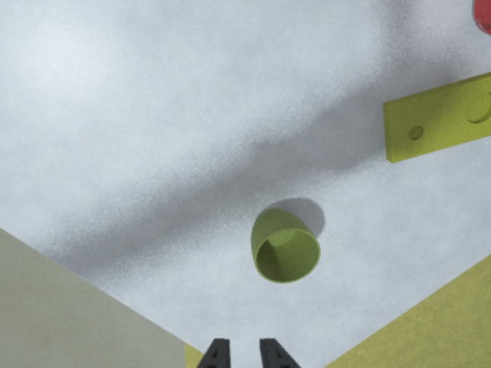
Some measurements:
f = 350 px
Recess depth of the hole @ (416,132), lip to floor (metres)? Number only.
0.004
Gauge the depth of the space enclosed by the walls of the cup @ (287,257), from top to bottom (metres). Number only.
0.042
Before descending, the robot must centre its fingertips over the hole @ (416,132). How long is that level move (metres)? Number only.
0.171
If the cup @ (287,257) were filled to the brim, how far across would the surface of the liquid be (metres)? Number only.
0.051
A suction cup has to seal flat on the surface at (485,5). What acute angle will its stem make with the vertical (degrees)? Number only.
90
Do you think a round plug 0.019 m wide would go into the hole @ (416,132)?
nope
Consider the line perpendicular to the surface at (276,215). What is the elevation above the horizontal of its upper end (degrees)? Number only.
9
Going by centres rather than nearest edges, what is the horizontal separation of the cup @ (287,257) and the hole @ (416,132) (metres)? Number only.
0.142
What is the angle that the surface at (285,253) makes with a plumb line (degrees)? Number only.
14
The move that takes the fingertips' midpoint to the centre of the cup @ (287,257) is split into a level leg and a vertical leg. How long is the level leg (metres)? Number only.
0.079
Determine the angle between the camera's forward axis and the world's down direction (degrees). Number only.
27
